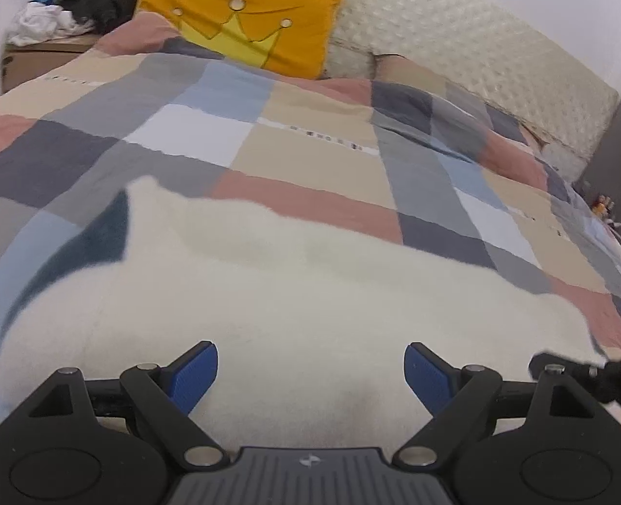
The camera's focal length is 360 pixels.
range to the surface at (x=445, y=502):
46 mm.
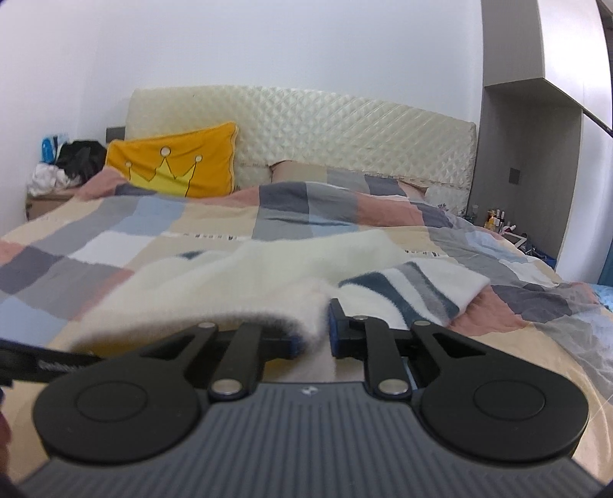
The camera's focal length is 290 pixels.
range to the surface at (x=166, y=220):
703 mm.
